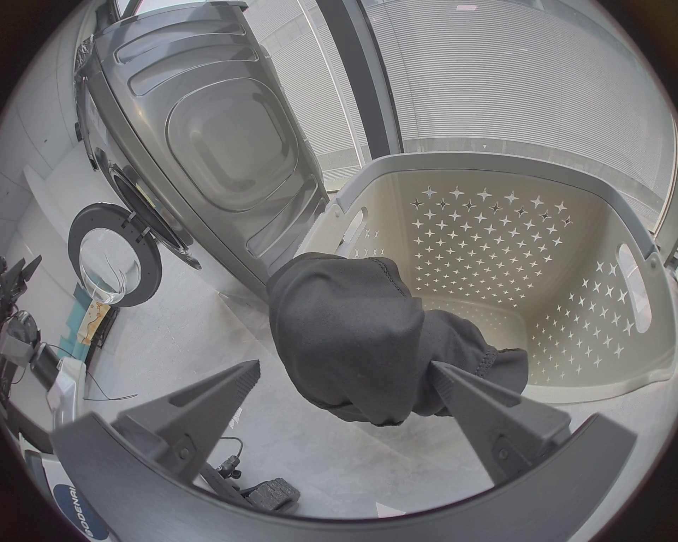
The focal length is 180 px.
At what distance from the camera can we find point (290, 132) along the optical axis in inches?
15.27

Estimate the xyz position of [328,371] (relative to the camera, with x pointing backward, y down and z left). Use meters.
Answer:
(-0.091, 0.054, 0.006)

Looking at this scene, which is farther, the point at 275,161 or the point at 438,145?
the point at 438,145

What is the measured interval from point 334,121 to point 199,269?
71.1 cm

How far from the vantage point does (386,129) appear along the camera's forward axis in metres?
0.456

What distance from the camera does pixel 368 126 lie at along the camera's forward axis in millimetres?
462

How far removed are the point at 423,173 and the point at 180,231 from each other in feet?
1.360

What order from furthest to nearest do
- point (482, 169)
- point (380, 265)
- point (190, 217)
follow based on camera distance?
point (190, 217) > point (482, 169) > point (380, 265)

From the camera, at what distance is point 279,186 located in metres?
0.396

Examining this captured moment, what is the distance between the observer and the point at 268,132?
0.336 m

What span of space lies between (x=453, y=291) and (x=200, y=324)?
982 millimetres

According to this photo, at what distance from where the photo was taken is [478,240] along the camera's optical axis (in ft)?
0.866

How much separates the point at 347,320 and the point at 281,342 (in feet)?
0.154

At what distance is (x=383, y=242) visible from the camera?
30.6 centimetres

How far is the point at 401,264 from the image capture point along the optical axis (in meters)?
0.374

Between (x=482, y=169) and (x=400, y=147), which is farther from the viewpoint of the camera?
(x=400, y=147)

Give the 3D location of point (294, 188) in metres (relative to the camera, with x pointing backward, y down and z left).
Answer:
(-0.438, -0.211, 0.115)

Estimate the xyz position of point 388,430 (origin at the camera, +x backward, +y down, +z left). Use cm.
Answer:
(-29.6, 33.1, -10.0)

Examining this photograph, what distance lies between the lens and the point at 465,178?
204mm

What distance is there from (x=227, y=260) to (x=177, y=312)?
3.056 feet

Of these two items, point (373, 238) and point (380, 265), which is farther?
point (373, 238)

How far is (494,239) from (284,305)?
327mm

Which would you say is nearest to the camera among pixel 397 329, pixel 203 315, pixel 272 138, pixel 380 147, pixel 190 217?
pixel 397 329
